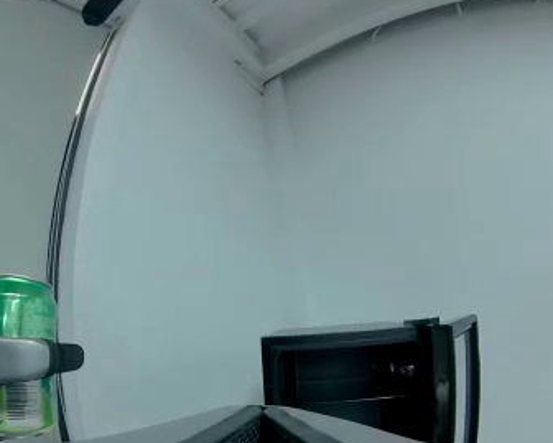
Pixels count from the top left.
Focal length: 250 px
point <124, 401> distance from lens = 48.4 centimeters.
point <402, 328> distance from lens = 47.1 centimeters.
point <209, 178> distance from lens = 108.3 centimeters.
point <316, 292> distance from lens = 127.2 centimeters.
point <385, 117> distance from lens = 133.3 centimeters.
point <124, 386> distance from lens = 50.3 centimeters.
